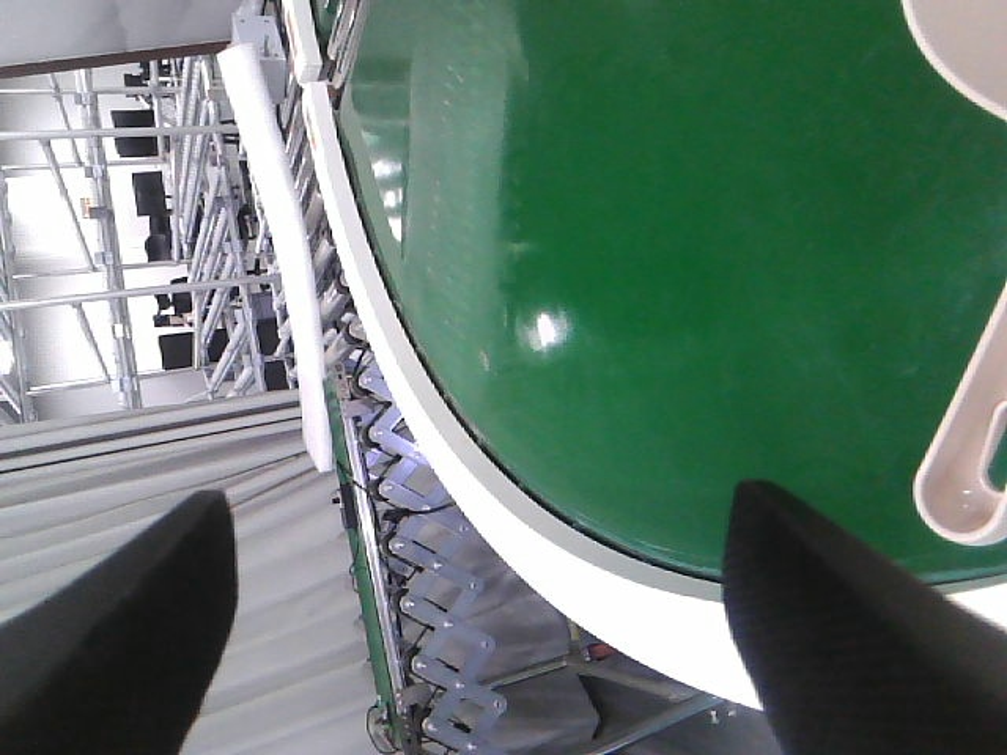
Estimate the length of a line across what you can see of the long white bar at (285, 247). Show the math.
Real span: about 91.6 cm
Endpoints: (239, 42), (331, 453)
Span in pixels = sqrt((331 - 239)^2 + (453 - 42)^2) = 421 px
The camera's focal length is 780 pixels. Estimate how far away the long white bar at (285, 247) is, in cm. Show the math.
Depth = focal length * real span / span in pixels = 780 * 91.6 / 421 = 169.7 cm
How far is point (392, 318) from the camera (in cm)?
109.8
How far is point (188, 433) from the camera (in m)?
2.125
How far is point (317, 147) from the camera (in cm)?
126.0
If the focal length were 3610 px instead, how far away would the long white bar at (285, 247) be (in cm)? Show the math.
Depth = focal length * real span / span in pixels = 3610 * 91.6 / 421 = 785.5 cm
